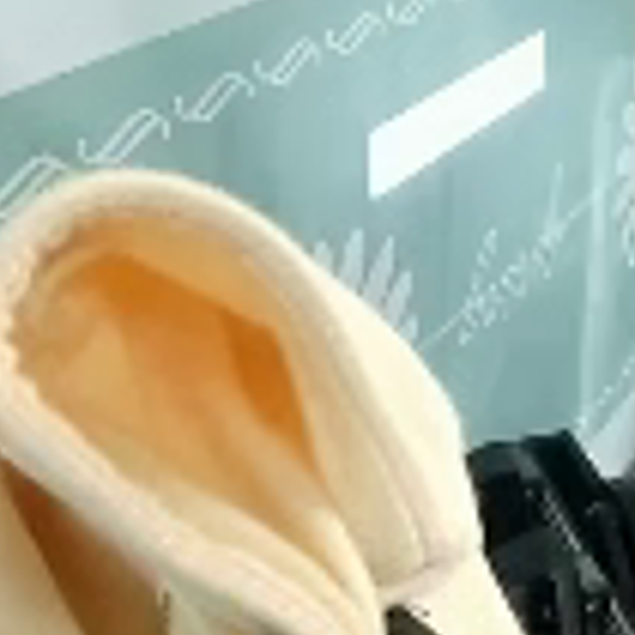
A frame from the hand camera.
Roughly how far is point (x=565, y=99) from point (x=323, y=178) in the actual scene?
about 19.9 centimeters

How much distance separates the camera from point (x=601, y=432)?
about 71.5 centimeters

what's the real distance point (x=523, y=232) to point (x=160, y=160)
about 25.0 centimeters

